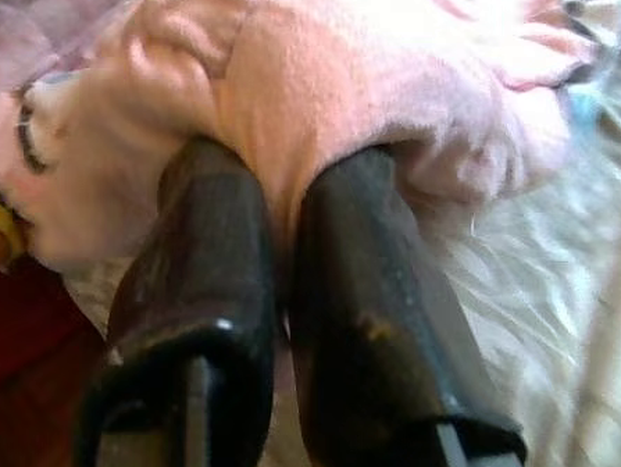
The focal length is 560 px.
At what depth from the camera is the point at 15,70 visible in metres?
0.405

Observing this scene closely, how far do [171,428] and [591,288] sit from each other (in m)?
0.367

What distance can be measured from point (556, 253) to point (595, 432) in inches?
4.53

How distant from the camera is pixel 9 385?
0.803 m

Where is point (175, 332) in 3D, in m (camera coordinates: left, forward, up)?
(0.019, 0.076, -0.014)

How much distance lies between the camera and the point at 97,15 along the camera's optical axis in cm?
44.1

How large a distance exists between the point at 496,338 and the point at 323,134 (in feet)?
1.061

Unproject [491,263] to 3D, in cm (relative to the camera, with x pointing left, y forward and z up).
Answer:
(-12.0, 38.7, -2.0)

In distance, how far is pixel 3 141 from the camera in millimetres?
402

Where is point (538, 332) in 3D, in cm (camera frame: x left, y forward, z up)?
(-14.1, 36.3, -6.2)

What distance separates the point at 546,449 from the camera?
1.087 feet

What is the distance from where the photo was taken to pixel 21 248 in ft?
1.424

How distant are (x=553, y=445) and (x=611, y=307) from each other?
98mm

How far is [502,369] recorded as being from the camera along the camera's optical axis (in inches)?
13.90

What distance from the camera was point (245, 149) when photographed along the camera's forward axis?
7.4 cm

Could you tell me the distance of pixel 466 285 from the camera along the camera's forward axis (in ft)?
1.244
